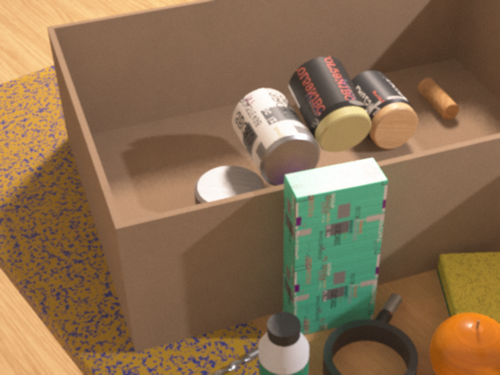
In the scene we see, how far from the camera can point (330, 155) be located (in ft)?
3.678

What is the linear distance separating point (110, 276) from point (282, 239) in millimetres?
226

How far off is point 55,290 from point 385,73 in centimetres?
60.5

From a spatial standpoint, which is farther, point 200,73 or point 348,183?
point 200,73

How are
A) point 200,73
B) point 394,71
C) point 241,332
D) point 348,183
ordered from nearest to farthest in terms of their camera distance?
point 348,183 < point 241,332 < point 200,73 < point 394,71

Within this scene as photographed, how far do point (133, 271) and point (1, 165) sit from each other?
401 mm

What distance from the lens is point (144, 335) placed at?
86.1 cm

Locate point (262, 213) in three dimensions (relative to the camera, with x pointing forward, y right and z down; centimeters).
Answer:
(81.4, 1.2, 2.5)

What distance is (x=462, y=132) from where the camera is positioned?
1.155 meters

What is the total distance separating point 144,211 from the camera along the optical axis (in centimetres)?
104.0

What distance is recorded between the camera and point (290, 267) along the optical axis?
0.837 metres

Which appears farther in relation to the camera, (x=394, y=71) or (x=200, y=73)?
(x=394, y=71)

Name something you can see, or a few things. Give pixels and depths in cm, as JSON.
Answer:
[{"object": "bottle", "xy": [283, 347], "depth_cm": 76.2}, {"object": "battery", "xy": [389, 308], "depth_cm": 89.3}]

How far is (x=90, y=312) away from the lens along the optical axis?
91.7 cm

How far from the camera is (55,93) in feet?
4.117

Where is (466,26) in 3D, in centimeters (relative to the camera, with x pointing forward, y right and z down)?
(125.3, 31.7, -23.6)

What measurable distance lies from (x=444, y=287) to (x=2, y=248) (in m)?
0.506

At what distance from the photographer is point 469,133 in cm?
115.4
